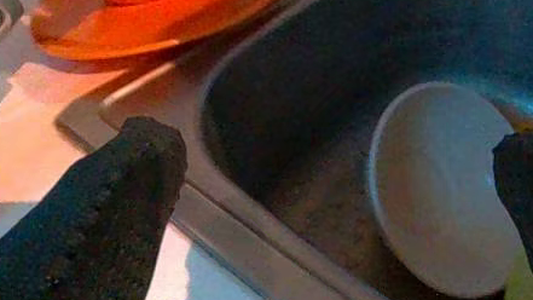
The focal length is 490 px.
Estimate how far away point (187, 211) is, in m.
0.232
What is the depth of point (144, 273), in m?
0.082
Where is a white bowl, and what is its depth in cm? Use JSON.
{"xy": [444, 218], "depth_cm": 38.3}
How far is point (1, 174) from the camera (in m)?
0.280
